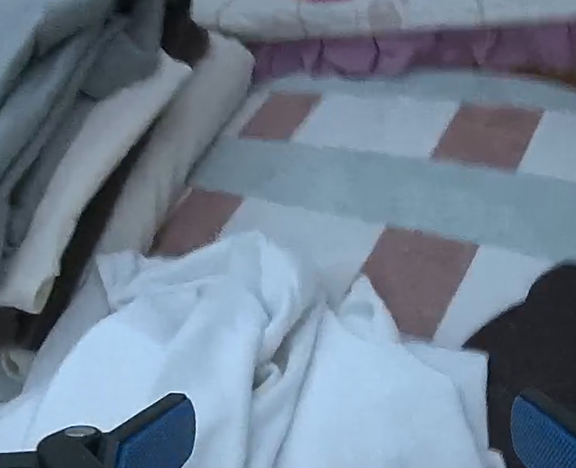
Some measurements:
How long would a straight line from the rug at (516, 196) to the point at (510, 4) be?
16.0 centimeters
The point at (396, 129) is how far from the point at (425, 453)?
About 28.3 centimeters apart.
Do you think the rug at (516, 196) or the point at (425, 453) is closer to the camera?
I'd say the point at (425, 453).
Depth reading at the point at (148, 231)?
47.4 centimeters.
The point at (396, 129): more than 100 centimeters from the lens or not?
nope
